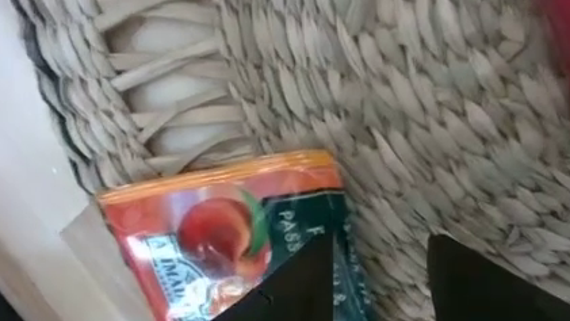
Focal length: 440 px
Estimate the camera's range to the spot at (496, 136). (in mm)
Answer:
90
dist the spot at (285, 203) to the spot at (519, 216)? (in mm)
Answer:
56
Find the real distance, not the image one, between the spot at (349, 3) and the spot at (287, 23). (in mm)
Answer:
16
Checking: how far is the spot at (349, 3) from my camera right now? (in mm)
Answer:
97
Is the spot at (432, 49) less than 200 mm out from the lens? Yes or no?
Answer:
Yes
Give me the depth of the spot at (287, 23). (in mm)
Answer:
104
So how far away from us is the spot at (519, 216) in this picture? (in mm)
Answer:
93
